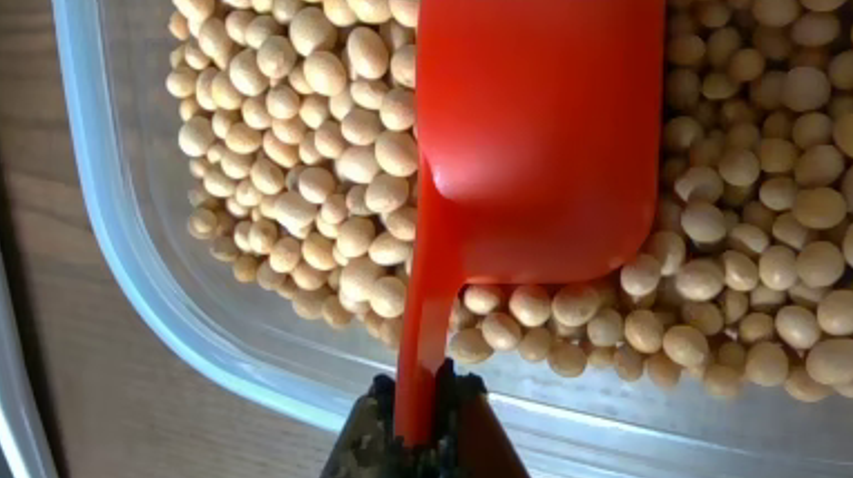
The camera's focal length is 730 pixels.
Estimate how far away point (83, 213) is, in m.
0.247
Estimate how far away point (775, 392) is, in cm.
10.8
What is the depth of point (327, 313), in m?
0.129
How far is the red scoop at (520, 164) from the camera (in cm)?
9.5
